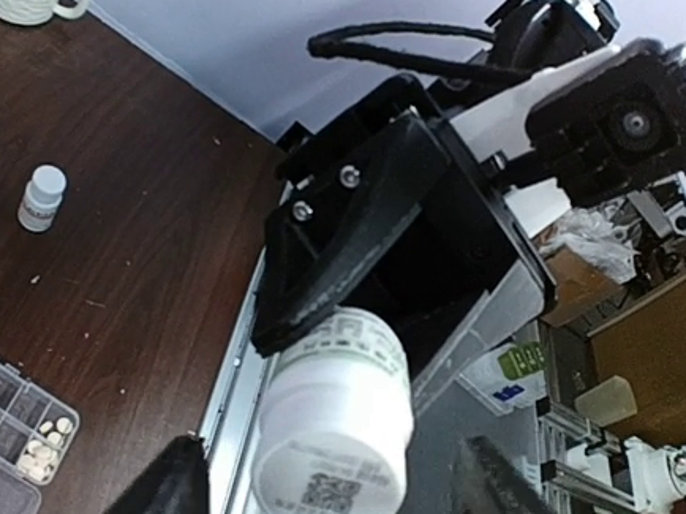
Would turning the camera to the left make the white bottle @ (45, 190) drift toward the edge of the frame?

No.

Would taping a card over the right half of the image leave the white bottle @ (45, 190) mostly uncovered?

Yes.

